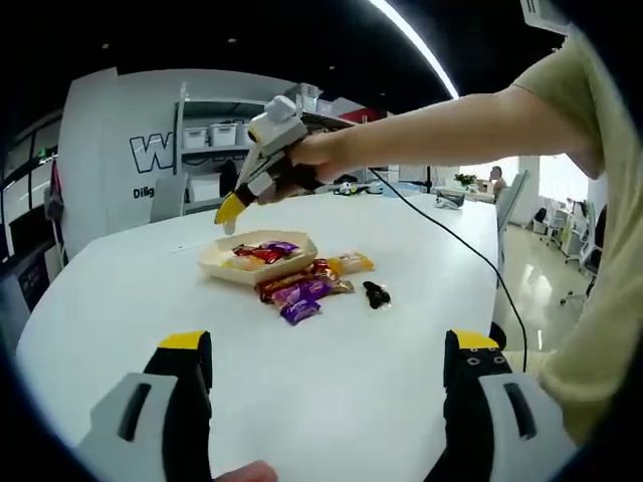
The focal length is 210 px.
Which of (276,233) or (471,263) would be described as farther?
(276,233)

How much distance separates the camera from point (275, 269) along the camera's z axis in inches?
11.22

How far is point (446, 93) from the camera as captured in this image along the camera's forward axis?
133.25 inches

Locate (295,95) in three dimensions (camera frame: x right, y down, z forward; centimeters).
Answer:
(-43.3, -207.6, 250.6)

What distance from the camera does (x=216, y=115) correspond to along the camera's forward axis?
6.928 ft

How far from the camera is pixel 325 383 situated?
145 mm

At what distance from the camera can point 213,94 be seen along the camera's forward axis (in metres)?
2.063

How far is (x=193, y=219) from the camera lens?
81.1 cm

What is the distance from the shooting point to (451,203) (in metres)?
0.971

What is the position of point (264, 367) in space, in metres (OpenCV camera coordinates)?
(-0.054, 0.111, 0.159)

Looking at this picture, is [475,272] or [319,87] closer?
[475,272]

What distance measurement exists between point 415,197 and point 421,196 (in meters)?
0.130

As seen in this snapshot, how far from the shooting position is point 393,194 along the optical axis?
1364 mm

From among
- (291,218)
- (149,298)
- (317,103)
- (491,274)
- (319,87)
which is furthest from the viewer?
(319,87)

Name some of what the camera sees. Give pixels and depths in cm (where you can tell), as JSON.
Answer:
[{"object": "tray", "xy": [213, 265], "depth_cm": 28.7}, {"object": "white table", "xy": [332, 392], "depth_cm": 13.6}, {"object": "black cable", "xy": [462, 241]}]

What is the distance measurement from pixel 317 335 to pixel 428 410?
13.0cm

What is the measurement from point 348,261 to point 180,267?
0.322m

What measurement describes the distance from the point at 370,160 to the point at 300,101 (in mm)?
2929
